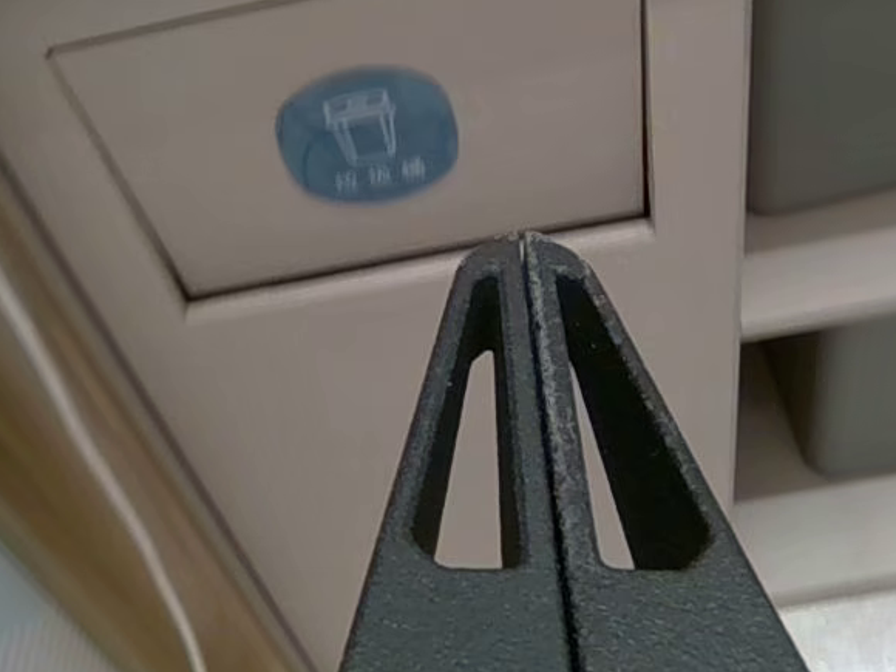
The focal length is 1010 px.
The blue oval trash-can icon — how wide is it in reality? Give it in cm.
about 10.0 centimetres

